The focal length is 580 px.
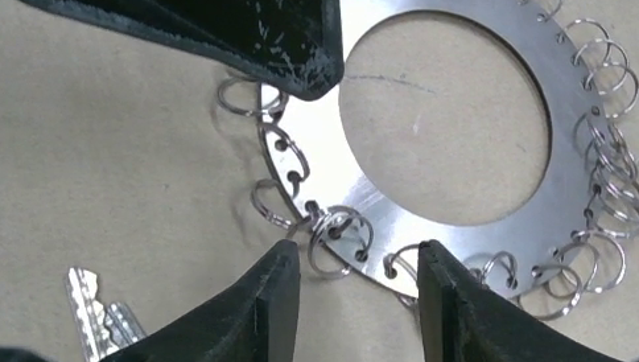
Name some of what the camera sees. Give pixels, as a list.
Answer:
- keyring (567, 105)

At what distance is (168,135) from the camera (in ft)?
0.613

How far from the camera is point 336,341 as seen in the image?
17.8 cm

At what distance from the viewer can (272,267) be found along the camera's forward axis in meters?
0.121

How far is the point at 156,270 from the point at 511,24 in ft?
0.549

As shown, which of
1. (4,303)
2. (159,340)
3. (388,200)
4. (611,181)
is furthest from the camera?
(611,181)

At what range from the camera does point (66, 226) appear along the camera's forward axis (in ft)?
0.562

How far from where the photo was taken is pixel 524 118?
221mm

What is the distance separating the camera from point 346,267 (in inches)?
7.32

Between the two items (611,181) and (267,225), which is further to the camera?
(611,181)

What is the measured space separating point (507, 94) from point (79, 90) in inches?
6.05

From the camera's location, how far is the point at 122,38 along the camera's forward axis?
194 millimetres

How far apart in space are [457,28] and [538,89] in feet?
0.134

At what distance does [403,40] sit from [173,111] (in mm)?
90

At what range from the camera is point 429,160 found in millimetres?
205

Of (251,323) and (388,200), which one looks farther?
(388,200)

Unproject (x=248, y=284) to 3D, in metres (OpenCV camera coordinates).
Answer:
(-0.013, 0.020, 0.111)

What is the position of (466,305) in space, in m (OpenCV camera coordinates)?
(0.025, 0.021, 0.095)
